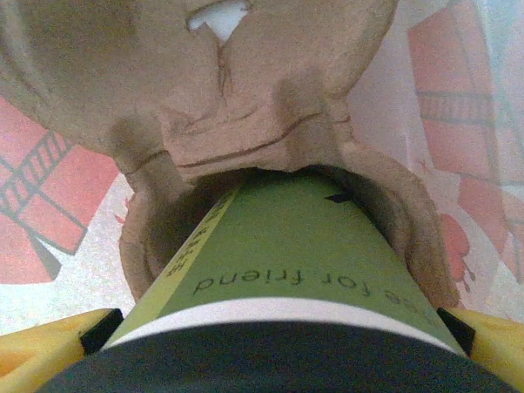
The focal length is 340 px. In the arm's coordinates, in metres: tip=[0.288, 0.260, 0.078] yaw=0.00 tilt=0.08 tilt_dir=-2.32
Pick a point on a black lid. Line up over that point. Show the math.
Black lid: pixel (258, 360)
Where the gripper would land: (287, 199)
Offset right in the image ≈ -0.002 m
Offset up in the image ≈ 0.032 m (measured parallel to the ground, though from here the point appears below the landing spot)
Image right, in the arm's axes = (cos(yaw), sin(yaw)) = (cos(0.00), sin(0.00)) = (1.000, 0.000)
Image up, in the arm's axes = (-sin(yaw), cos(yaw)) = (0.000, 1.000)
Move = offset right · image right + offset up · image up = -0.002 · (1.000, 0.000) + 0.032 · (0.000, 1.000) = (-0.002, 0.032) m
Goal = tip + move = (0.288, 0.260) + (-0.002, 0.032) = (0.286, 0.292) m
Length of the move = √((-0.002)² + 0.032²) = 0.032 m
Lined up already (within 0.02 m)? 0.032 ≥ 0.02, so no
